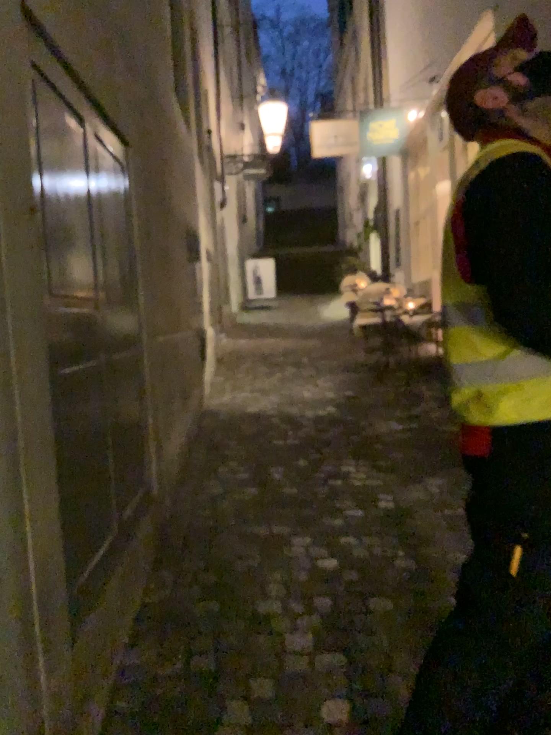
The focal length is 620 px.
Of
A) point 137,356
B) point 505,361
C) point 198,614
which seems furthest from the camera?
point 137,356

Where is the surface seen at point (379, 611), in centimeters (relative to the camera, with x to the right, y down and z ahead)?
(37, 89, 219)

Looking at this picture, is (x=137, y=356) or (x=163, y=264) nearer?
(x=137, y=356)

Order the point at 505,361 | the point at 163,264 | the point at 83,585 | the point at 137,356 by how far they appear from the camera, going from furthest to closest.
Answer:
the point at 163,264 → the point at 137,356 → the point at 83,585 → the point at 505,361

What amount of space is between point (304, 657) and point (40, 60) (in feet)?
6.22

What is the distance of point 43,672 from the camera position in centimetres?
134

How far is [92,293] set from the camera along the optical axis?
6.56ft

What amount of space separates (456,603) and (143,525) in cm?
163

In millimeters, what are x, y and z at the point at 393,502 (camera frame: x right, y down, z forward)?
(610, 733, 3168)

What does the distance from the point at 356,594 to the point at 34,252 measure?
168 centimetres

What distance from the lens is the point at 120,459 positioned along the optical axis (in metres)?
2.25

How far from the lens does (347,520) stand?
2977 millimetres

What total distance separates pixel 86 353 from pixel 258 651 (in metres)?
1.10

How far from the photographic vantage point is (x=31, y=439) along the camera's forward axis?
1.34m

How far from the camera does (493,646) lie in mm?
1318

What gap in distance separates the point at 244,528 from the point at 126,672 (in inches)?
42.0

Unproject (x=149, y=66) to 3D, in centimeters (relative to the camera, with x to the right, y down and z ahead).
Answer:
(-70, -164, 346)

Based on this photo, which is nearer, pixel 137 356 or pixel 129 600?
pixel 129 600

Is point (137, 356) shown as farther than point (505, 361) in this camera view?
Yes

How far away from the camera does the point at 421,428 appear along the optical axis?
14.4ft

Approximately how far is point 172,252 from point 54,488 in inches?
100.0

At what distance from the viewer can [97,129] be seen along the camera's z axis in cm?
224

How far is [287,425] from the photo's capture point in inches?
179
